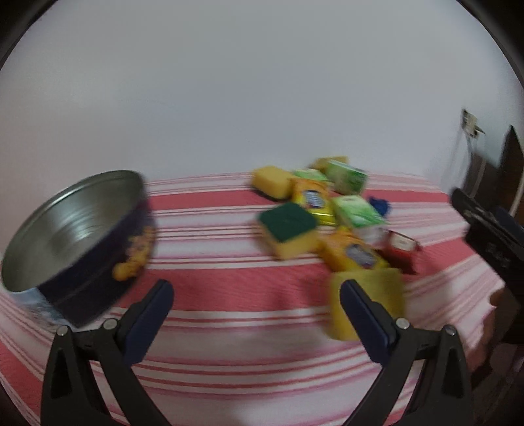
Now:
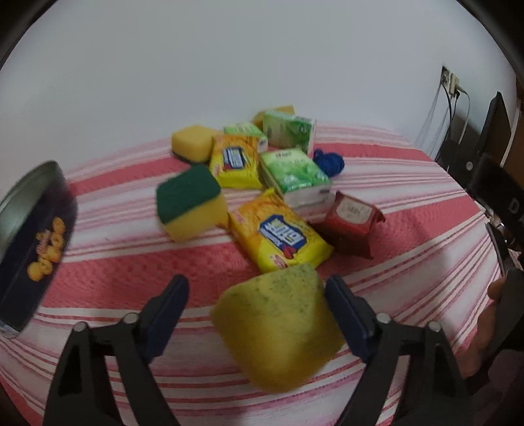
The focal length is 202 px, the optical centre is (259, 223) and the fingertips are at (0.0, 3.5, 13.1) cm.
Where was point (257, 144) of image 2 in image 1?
[328, 189]
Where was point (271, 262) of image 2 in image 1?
[357, 275]
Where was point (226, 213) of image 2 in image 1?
[317, 240]
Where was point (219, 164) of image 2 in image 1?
[302, 203]
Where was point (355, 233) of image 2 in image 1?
[405, 257]
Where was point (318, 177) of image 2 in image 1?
[376, 218]
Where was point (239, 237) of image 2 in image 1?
[329, 259]
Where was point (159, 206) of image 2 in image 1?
[272, 230]
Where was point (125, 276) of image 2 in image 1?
[232, 285]
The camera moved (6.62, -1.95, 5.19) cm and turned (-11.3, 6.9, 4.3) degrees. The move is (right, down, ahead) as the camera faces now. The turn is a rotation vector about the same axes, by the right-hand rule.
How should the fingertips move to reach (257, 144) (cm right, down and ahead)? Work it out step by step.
Match in image 1: (328, 189)
Lens distortion: too large to triangulate
Depth ~ 23.7 cm
Right of the camera ~ -0.1 cm
Down from the camera ~ -9.9 cm
From the fingertips = (right, down, depth) - fingertips = (-0.1, -9.9, 23.7) - (0.0, 3.5, 13.1) = (-0.1, -13.4, 10.6) cm
Between the fingers? no
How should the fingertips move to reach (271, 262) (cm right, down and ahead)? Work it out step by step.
Match in image 1: (357, 275)
Lens distortion: too large to triangulate
Depth ~ 13.8 cm
Right of the camera = (x - centre x) * depth / focal length = (271 - 259) * 13.8 / 202 = 0.8 cm
Down from the camera = (y - centre y) * depth / focal length = (262 - 223) * 13.8 / 202 = 2.7 cm
From the fingertips = (right, down, depth) - fingertips = (0.8, 2.7, 13.8) - (0.0, 3.5, 13.1) = (0.8, -0.8, 0.7) cm
Between the fingers? maybe
